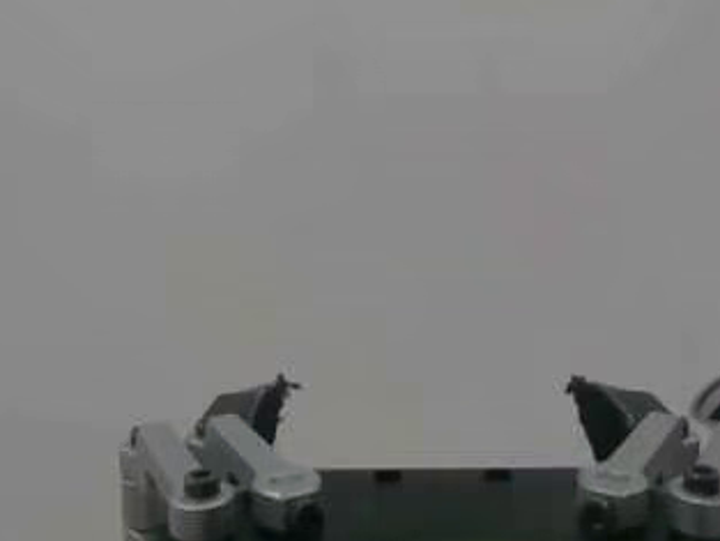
Depth of the surface at (695,364) from the viewer (millimeters)?
Answer: 638 millimetres
Depth of the surface at (70,132) from the viewer (millimeters)?
Answer: 617 millimetres
Depth of the surface at (81,401) from the viewer (millimeters)?
Answer: 629 millimetres
Depth of the surface at (661,275) from the viewer (millimeters)?
Answer: 639 millimetres
Depth of the surface at (636,229) from the viewer (millimeters)?
Answer: 639 millimetres
Depth of the surface at (686,532) from the viewer (millimeters)?
Answer: 149 millimetres
what is distance of the surface at (169,40) to the camera
Measure in millimeters.
Answer: 613 millimetres
